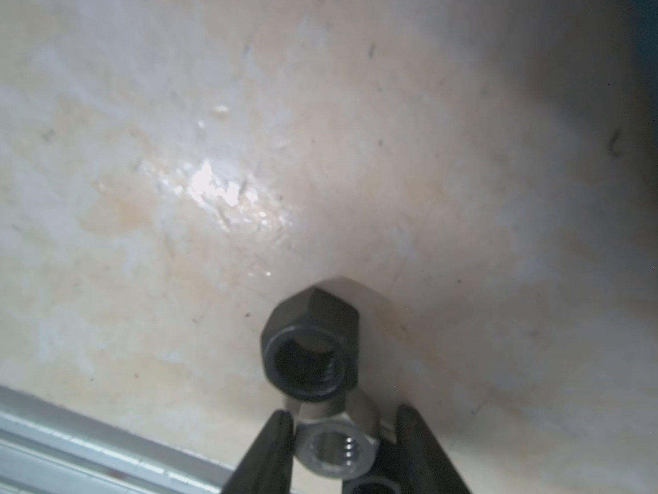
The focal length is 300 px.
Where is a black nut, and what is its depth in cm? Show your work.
Pixel: (323, 370)
Edge pixels: (261, 343), (357, 345)
Size in the image = sqrt((357 - 261)^2 + (345 - 343)^2) = 96 px
Actual size: about 2.3 cm
Distance = focal length * actual size / size in the image = 300 * 2.3 / 96 = 7.2 cm
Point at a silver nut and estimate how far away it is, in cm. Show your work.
Pixel: (338, 441)
Edge pixels: (296, 436), (379, 432)
Size in the image = sqrt((379 - 296)^2 + (436 - 432)^2) = 83 px
Actual size: about 2.4 cm
Distance = focal length * actual size / size in the image = 300 * 2.4 / 83 = 8.7 cm
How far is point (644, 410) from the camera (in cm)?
8.7
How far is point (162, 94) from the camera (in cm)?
6.3
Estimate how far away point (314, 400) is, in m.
0.077
